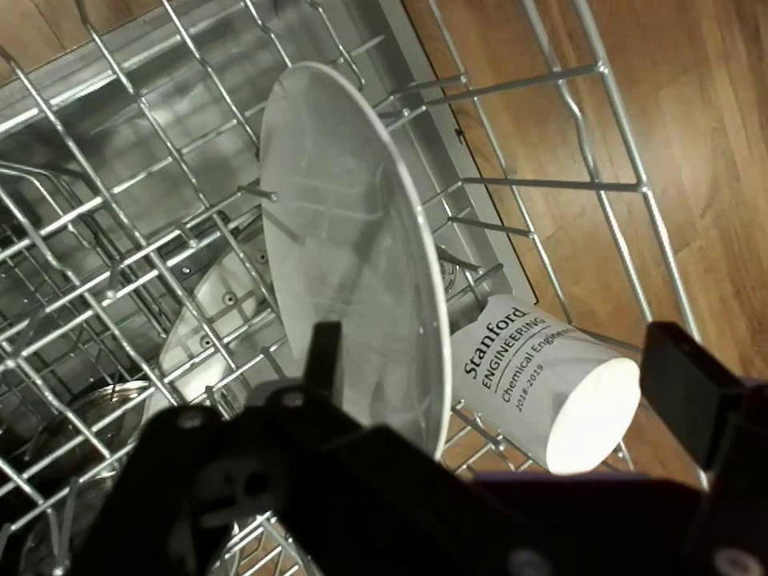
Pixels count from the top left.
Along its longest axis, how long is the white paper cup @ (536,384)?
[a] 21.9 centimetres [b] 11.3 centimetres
b
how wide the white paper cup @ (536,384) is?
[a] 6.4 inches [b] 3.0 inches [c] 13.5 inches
b
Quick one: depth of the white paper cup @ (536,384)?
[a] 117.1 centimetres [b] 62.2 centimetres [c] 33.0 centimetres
c
